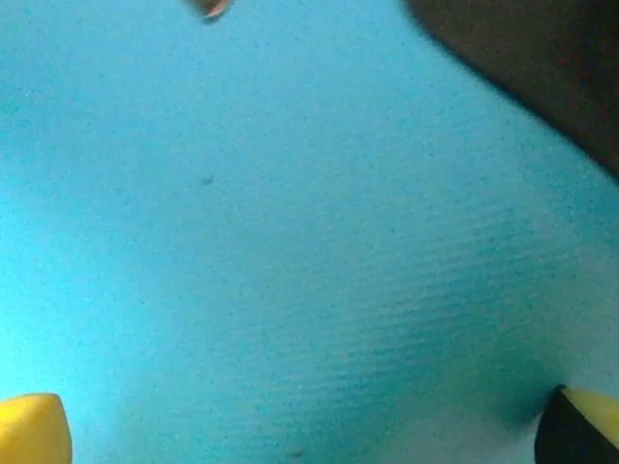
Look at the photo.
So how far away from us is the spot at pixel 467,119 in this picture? around 8.6cm
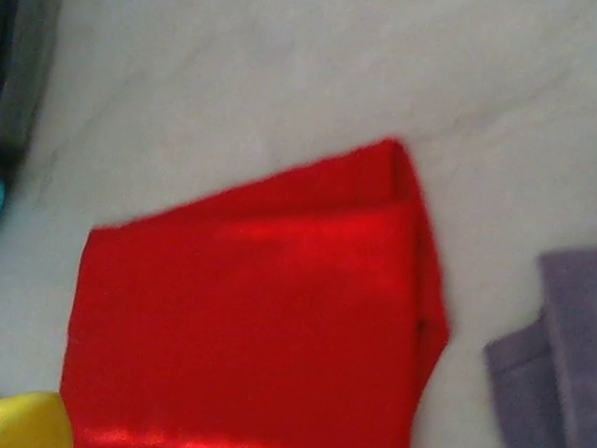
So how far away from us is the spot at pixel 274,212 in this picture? around 28.2cm
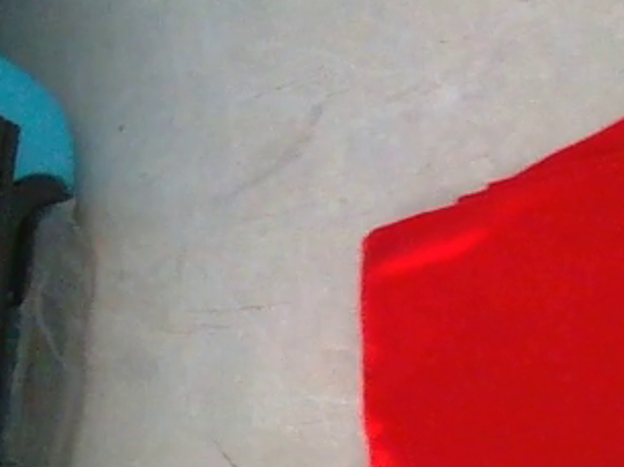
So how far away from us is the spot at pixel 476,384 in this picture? around 22.8cm
